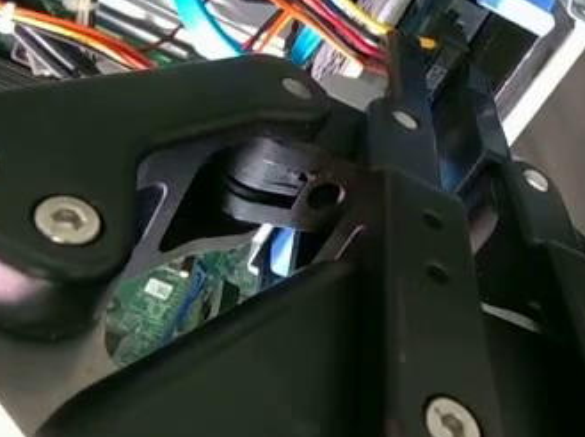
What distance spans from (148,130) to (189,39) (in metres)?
0.245

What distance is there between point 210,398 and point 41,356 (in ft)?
0.058

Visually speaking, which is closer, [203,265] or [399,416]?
[399,416]

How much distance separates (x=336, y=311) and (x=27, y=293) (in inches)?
1.29

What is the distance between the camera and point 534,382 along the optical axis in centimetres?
8.5

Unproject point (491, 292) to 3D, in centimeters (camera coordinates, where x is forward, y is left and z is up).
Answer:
(10.9, -3.1, -1.2)

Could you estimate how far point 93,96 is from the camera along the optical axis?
0.090 metres

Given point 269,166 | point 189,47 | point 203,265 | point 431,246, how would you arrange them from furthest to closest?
point 203,265
point 189,47
point 269,166
point 431,246

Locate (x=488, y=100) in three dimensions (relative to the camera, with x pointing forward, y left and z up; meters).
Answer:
(0.142, -0.041, 0.024)

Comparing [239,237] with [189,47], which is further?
[189,47]

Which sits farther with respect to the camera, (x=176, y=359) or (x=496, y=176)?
(x=496, y=176)

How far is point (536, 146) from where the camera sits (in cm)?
28.1

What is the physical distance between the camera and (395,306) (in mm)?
77

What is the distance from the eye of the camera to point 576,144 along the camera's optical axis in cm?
24.8

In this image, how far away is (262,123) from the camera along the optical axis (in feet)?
0.334

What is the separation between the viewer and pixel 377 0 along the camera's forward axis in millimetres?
174

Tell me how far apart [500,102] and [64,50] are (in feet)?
0.514

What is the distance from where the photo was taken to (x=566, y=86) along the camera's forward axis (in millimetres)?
272

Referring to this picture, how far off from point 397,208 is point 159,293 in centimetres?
32.6

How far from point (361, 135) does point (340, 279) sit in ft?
0.112

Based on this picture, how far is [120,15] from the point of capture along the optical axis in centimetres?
32.0

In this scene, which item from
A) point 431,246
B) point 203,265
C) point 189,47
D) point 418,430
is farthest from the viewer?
point 203,265

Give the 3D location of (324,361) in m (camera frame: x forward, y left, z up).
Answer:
(0.077, -0.004, -0.015)
